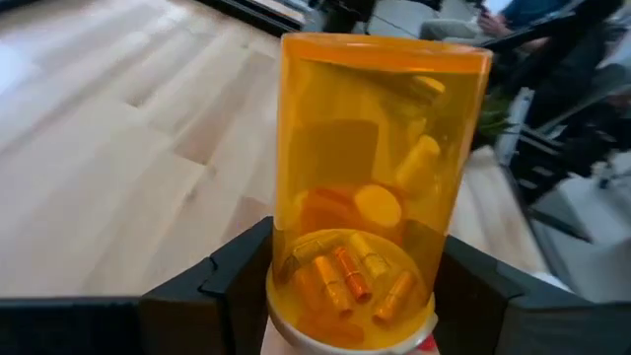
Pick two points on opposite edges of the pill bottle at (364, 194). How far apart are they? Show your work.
Actual size ≈ 4.1 cm
Edge pixels: (276, 189), (455, 200)
Size in the image = √((455 - 276)² + (200 - 189)²) = 179 px
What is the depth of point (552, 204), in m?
2.598
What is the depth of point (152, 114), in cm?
33.9
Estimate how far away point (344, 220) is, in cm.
7.1
